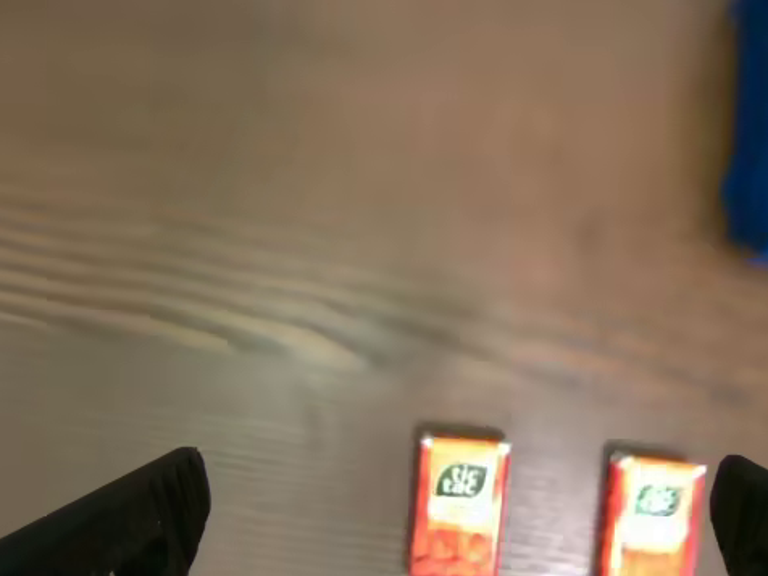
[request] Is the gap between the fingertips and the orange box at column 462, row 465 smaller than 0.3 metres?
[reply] Yes
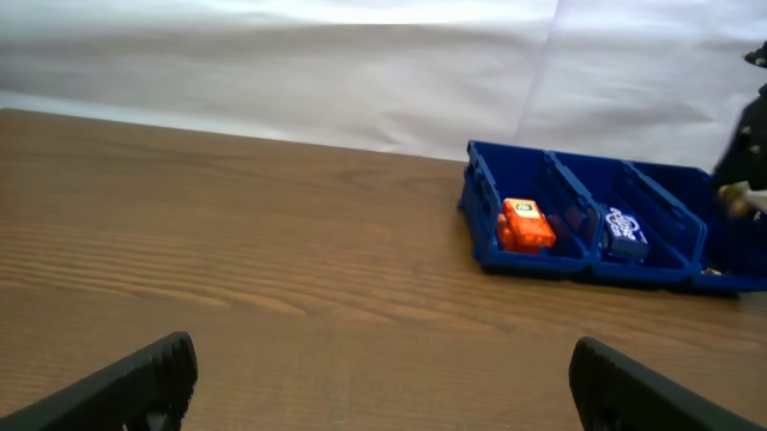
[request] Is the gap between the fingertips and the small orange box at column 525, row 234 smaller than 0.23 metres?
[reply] No
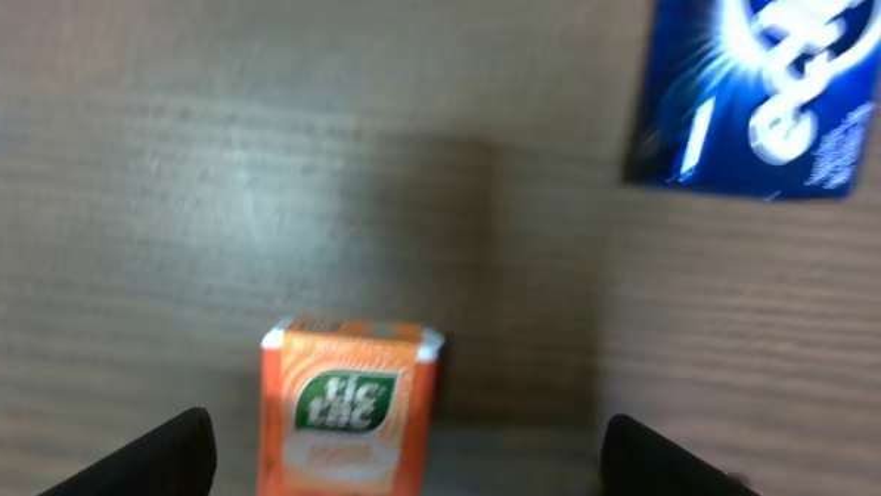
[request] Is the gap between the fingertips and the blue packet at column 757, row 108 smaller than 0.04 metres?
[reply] No
